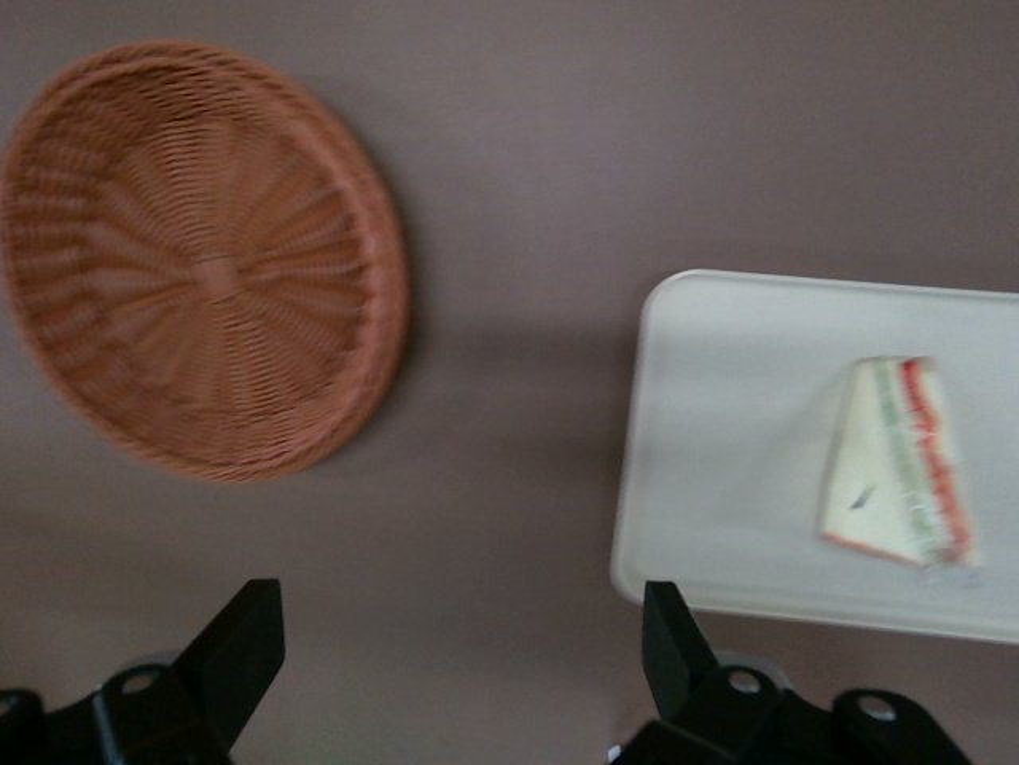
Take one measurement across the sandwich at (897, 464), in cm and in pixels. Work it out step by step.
Physical size ≈ 14.0 cm
Endpoints: (897, 359), (897, 560)
Size in the image = 560 - 359 = 201 px
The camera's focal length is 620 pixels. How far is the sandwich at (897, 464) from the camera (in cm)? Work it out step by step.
Depth = focal length * physical size / size in the image = 620 * 14.0 / 201 = 43.2 cm
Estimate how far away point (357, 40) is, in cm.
41.5
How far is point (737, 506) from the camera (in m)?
0.48
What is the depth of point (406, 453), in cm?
49.3
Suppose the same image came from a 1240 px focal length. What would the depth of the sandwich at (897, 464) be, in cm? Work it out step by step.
Depth = focal length * physical size / size in the image = 1240 * 14.0 / 201 = 86.4 cm
